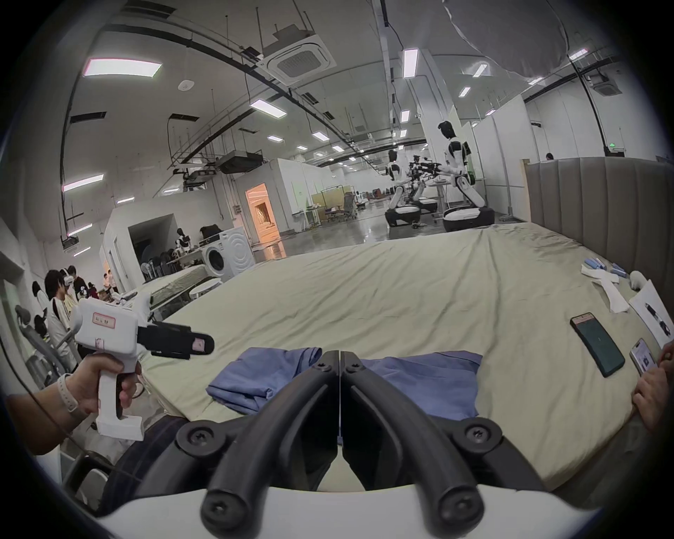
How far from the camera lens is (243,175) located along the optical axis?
7275mm

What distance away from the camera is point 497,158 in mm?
2329

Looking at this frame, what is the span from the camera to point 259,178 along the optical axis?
714.9cm

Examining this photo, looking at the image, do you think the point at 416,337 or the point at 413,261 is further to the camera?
the point at 413,261

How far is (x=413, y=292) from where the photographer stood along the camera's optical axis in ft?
1.711

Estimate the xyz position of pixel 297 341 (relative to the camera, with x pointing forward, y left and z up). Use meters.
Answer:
(0.441, 0.092, -0.168)

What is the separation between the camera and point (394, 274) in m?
0.667

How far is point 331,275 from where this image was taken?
2.670ft

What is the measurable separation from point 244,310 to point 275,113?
17.236 ft

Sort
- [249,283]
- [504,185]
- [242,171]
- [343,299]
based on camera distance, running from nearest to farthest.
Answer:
[343,299]
[249,283]
[504,185]
[242,171]

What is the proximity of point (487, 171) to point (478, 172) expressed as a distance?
0.347 metres

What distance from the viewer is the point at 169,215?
17.534 feet

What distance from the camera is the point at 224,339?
0.510 metres

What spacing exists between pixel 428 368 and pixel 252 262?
3356 millimetres

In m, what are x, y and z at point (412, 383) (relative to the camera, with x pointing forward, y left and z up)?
(0.243, -0.108, -0.162)

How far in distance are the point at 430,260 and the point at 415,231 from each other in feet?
9.603

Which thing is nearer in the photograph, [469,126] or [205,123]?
[469,126]

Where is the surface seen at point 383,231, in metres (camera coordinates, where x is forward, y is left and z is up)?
(4.101, -0.977, 0.804)

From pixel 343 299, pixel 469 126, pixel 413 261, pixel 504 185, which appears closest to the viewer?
pixel 343 299

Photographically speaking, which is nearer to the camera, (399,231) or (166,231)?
(399,231)

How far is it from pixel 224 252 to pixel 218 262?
0.306 m

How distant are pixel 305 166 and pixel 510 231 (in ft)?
27.876

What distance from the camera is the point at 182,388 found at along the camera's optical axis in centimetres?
32.5
